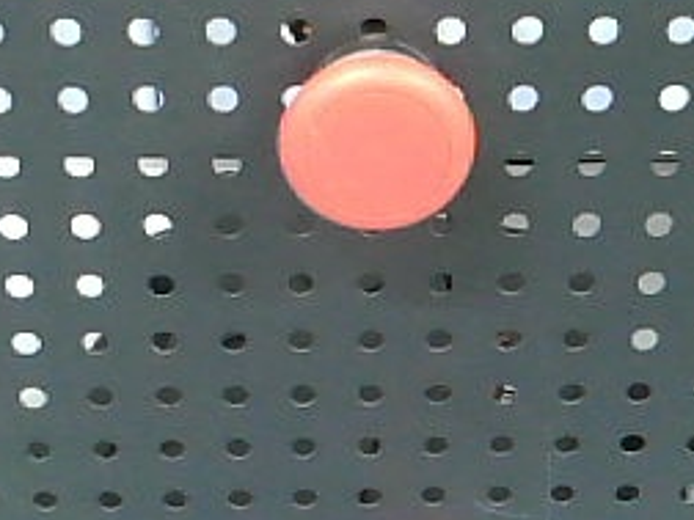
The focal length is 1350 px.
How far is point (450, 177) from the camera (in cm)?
26.6
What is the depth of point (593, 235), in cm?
29.9
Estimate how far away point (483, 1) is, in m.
0.274
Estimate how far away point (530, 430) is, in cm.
32.4
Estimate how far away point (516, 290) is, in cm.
30.6
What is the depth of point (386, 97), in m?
0.258
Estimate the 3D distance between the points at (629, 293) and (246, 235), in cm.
8.7
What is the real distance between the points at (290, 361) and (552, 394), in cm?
6.2
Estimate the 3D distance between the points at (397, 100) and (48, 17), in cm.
7.4
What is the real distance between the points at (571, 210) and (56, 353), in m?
0.123
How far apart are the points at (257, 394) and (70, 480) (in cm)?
5.3
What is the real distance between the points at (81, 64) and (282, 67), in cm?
4.2
